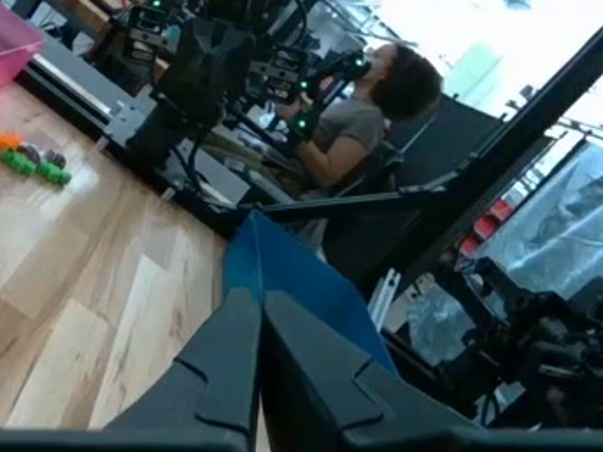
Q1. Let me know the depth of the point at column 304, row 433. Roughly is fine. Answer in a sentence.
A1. It's roughly 0.07 metres from the lens.

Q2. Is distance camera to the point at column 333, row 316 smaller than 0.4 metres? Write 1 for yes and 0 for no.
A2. 0

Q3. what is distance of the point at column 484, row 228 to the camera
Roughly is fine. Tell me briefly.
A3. Roughly 3.23 metres.

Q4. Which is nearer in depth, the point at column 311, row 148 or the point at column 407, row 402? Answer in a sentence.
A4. The point at column 407, row 402 is in front.

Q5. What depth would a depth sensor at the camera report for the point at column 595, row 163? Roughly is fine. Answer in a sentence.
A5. I'd say 2.93 metres.

